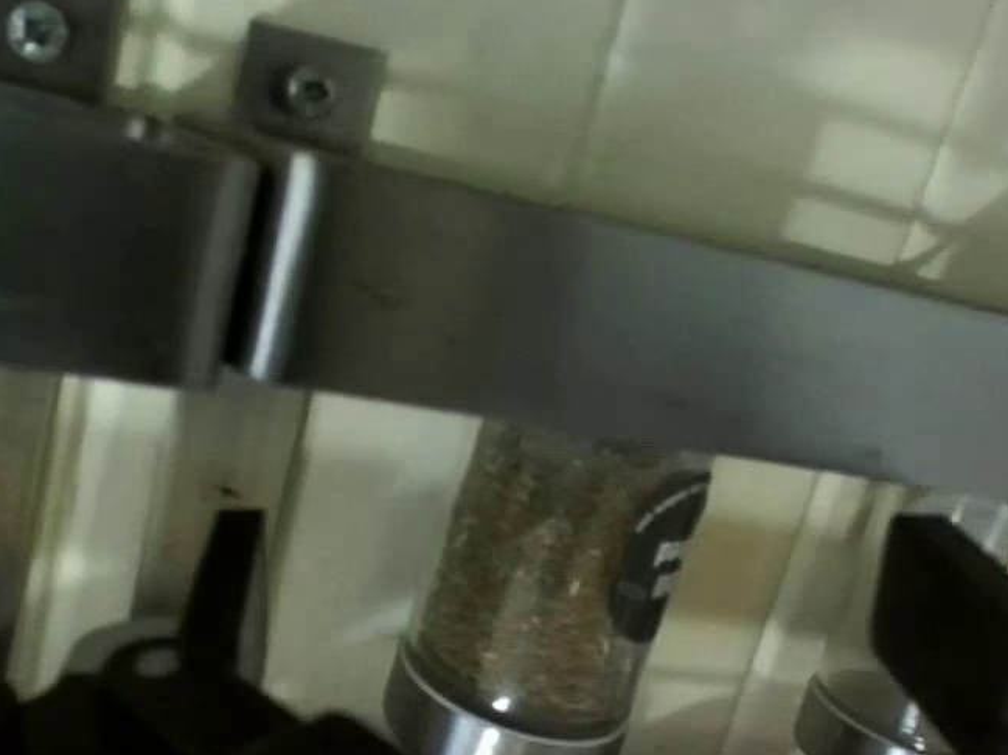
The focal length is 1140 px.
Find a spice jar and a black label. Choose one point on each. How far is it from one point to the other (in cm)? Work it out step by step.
Spice jar: at (519, 665), depth ≈ 19.2 cm
Black label: at (671, 513), depth ≈ 18.4 cm
Difference across the image ≈ 3.5 cm
Depth difference = 19.2 − 18.4 = 0.8 cm
Straight-line distance = √(difference across the image² + depth difference²) = √(3.5² + 0.8²) = 3.6 cm
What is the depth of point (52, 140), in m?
0.109
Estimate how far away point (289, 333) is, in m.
0.122
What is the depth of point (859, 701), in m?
0.232
